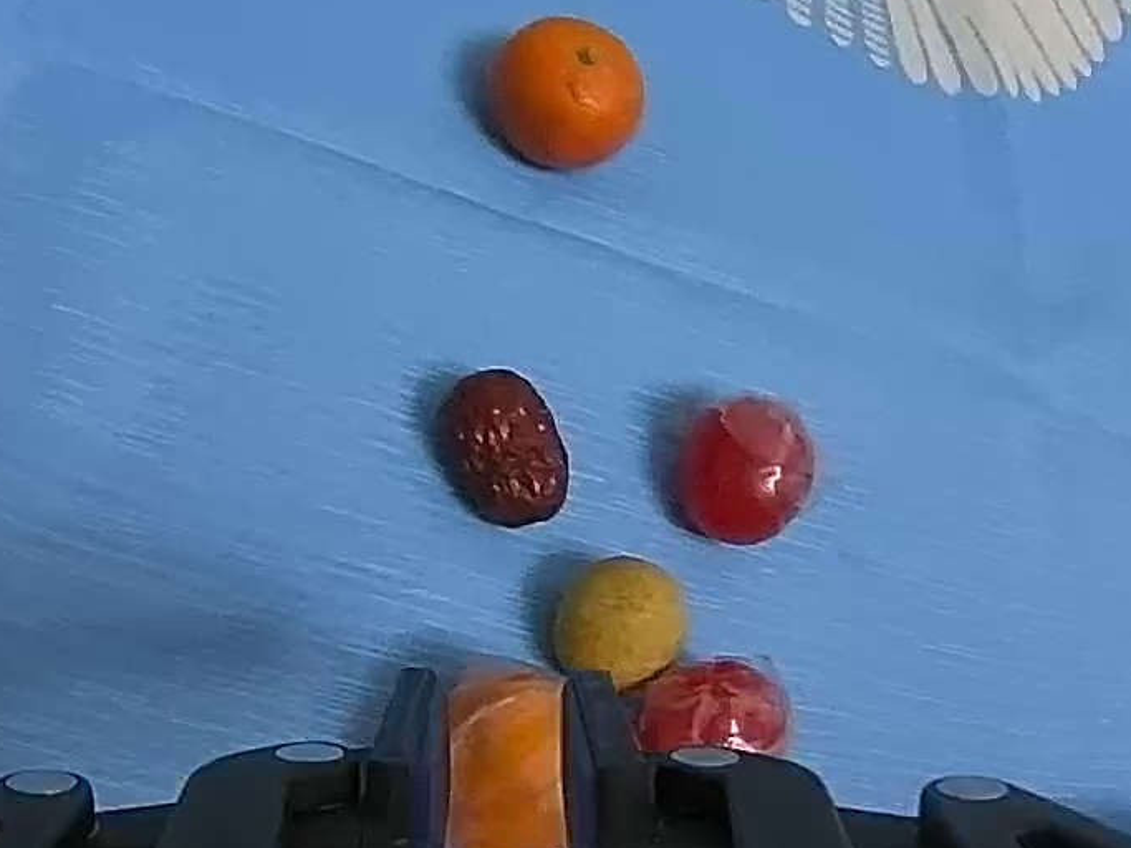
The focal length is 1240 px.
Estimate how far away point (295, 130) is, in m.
0.285
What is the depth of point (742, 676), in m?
0.235
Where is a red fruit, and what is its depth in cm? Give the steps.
Pixel: (744, 469)
Edge pixels: (727, 542), (764, 398)
Apparent size = sqrt((764 - 727)^2 + (542 - 398)^2) = 149 px
Physical size ≈ 3.3 cm
Depth = focal length * physical size / apparent size = 1240 * 3.3 / 149 = 27.5 cm
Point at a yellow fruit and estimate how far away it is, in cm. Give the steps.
Pixel: (625, 611)
Edge pixels: (562, 600), (683, 642)
Apparent size = sqrt((683 - 562)^2 + (642 - 600)^2) = 128 px
Physical size ≈ 2.5 cm
Depth = focal length * physical size / apparent size = 1240 * 2.5 / 128 = 24.2 cm
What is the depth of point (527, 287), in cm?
28.9
